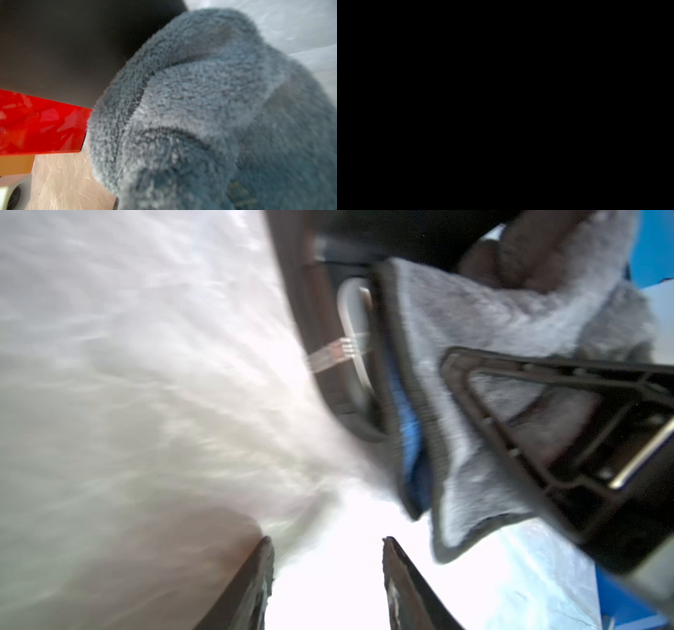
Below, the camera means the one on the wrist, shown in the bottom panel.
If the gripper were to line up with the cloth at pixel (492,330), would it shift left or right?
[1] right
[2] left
[1] right
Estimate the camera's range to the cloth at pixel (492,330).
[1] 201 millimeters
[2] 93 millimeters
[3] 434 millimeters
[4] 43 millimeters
[2] 93 millimeters
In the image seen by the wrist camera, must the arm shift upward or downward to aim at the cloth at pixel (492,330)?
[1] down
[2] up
[2] up
